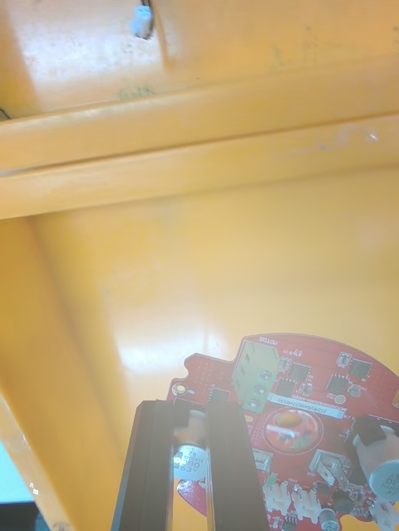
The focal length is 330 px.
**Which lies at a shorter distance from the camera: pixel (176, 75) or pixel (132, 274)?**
pixel (176, 75)

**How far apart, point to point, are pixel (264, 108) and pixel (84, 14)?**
They're about 4.1 inches apart.

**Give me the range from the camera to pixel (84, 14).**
It's 5.7 inches away.

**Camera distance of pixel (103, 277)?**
The depth is 7.8 inches.

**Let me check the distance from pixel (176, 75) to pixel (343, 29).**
~3.0 inches

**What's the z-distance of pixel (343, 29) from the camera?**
5.6 inches from the camera.

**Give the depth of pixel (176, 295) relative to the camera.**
7.9 inches, roughly.

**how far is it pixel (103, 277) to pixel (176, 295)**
approx 1.8 inches

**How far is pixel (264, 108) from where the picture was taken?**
The camera is 3.9 inches from pixel (264, 108).

